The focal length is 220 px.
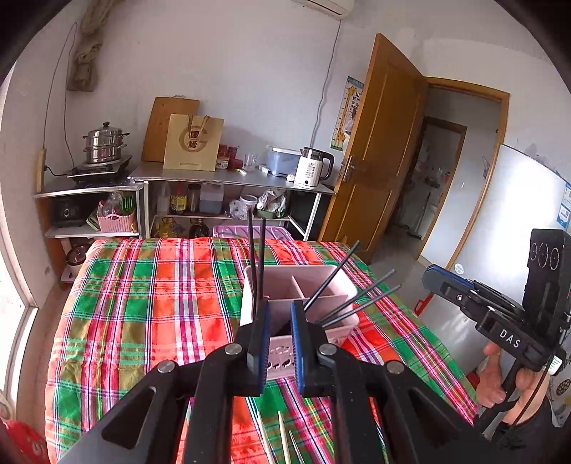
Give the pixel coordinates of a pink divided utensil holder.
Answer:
(319,279)

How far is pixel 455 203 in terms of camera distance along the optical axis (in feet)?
6.919

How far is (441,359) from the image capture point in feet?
1.152

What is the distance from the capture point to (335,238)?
1.633 metres

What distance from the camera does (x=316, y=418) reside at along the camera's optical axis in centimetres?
23.7

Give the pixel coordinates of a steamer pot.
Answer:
[106, 142]

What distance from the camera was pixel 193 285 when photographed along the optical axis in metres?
0.412

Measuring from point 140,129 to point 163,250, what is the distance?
46.02 inches

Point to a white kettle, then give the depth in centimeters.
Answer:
(314, 167), 120.4 centimeters

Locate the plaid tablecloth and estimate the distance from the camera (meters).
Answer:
(142, 303), 0.330 meters

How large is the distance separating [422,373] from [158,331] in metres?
0.495

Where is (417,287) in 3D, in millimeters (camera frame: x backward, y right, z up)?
(-2061, 1479, -413)

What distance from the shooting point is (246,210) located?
148.4 cm

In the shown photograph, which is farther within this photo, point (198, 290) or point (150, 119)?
point (150, 119)

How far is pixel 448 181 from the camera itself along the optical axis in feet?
7.057

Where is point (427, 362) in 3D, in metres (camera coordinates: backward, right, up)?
(-0.348, 0.307, -0.239)

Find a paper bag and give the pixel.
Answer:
[192, 142]

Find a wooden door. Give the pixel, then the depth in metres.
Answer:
(378, 150), 1.343 metres

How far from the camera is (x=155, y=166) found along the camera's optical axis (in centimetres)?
106.6

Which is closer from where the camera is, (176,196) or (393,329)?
(393,329)

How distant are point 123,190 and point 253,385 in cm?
111.9

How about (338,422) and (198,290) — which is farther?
(198,290)

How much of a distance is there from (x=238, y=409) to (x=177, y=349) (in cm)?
12.7
